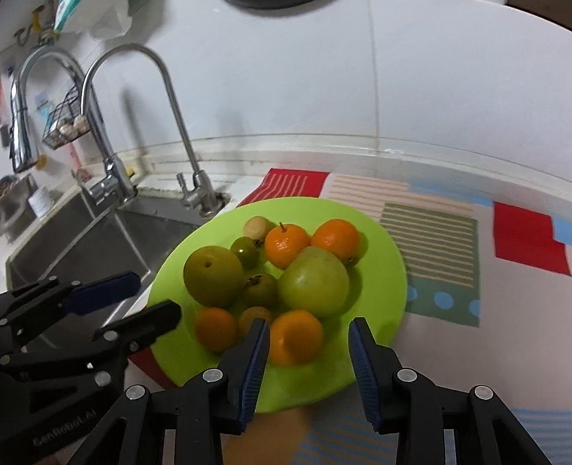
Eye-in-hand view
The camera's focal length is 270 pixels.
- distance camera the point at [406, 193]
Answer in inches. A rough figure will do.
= 11
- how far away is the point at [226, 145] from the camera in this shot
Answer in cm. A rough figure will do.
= 41
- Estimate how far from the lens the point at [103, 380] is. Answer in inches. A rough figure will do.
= 3
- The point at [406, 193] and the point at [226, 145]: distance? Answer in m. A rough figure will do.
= 0.29
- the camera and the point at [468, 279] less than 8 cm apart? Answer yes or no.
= No
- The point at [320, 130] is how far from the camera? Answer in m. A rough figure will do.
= 0.33
